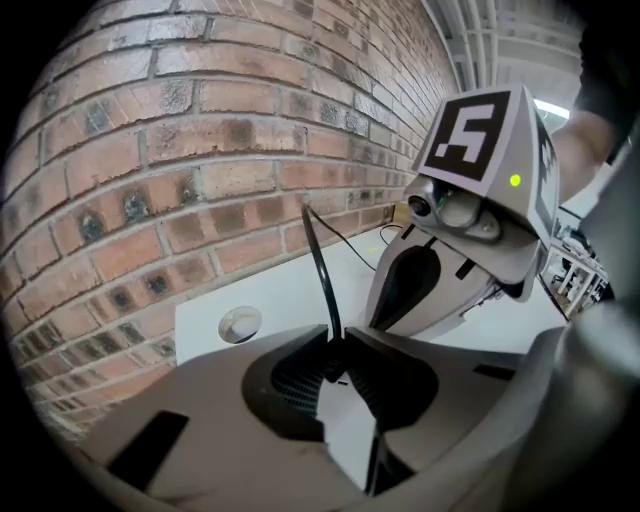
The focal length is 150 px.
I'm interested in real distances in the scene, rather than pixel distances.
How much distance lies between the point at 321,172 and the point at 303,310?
24.9cm

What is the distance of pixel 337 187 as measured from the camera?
319 mm

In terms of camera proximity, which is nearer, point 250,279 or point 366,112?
point 250,279

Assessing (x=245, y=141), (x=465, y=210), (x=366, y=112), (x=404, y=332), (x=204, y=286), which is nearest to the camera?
(x=465, y=210)

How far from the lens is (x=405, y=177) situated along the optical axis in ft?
1.762

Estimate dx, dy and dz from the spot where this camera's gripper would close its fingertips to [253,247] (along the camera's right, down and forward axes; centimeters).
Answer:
(-13.8, -5.8, 12.8)

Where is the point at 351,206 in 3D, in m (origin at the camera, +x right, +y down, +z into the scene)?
(0.054, -0.112, 0.375)

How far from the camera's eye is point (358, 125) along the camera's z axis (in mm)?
287

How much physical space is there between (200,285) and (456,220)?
309 mm

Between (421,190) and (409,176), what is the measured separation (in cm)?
62.4

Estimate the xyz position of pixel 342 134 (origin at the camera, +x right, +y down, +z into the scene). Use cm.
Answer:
(2.5, -24.3, 27.0)

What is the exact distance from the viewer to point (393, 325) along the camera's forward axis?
0.312 feet

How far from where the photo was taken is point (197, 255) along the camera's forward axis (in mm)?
177

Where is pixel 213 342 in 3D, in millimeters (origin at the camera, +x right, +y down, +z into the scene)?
(-136, 107, 132)

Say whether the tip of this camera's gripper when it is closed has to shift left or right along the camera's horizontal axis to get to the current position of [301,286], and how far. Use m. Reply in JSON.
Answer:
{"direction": "left", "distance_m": 0.054}

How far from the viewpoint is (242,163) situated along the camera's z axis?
0.178 meters

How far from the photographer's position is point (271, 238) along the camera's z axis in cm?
25.7

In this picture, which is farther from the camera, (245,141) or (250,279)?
(250,279)

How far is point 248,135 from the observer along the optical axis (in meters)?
0.166

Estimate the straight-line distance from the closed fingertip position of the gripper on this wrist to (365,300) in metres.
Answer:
0.112

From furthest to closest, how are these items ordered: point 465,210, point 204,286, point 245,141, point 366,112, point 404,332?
1. point 366,112
2. point 204,286
3. point 245,141
4. point 404,332
5. point 465,210

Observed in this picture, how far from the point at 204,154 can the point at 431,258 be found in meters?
0.267

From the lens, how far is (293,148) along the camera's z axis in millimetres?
219

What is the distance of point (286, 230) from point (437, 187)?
24.5 centimetres

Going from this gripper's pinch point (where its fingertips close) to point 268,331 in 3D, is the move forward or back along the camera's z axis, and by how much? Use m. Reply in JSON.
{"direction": "forward", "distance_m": 0.048}

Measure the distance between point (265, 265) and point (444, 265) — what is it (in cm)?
26.7

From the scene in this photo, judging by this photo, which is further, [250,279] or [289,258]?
[289,258]
